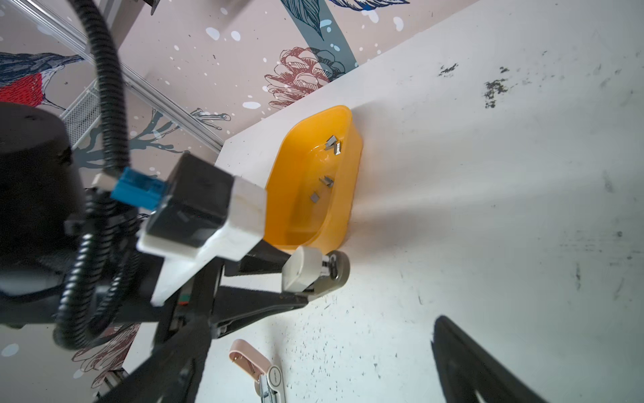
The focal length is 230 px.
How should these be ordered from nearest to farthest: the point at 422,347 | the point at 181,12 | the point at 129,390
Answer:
the point at 129,390
the point at 422,347
the point at 181,12

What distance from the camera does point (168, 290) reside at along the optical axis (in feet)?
0.43

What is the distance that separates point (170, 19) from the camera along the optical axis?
1.878 ft

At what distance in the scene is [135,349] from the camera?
56.9cm

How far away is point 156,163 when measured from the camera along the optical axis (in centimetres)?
75.8

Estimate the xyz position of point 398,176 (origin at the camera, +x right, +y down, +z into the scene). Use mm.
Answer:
(115, -30, 333)

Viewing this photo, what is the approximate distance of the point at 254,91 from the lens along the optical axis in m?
0.69

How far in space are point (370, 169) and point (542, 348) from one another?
264 mm

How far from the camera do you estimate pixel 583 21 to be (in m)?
0.27

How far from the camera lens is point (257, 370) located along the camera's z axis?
0.956ft

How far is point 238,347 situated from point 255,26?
2.041ft

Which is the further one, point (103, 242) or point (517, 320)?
point (517, 320)

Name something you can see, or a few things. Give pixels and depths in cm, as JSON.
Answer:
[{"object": "tray", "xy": [342, 195], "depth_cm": 32.2}]

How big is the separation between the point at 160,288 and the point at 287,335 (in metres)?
0.24

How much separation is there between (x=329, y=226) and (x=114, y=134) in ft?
0.73

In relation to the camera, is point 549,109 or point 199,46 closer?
point 549,109

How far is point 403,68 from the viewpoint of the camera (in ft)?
1.43

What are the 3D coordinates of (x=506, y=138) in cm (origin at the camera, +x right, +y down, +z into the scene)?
(21.9, -6.6, 26.6)
